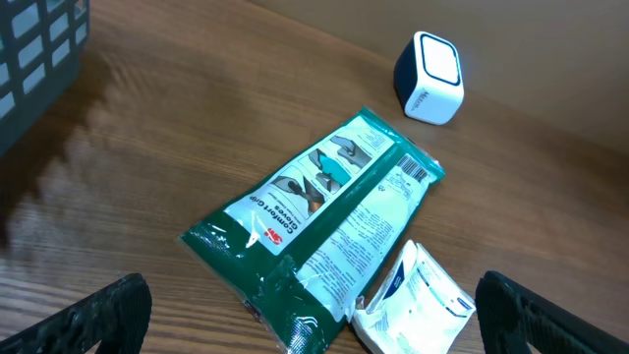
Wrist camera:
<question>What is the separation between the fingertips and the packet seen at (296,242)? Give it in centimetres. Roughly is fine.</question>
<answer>The fingertips are 17 centimetres from the packet seen at (296,242).</answer>
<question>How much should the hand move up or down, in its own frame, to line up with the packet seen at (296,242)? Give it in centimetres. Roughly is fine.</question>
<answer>For the arm to point straight at the packet seen at (296,242), its up/down shift in the gripper's own frame is 9 centimetres down.</answer>
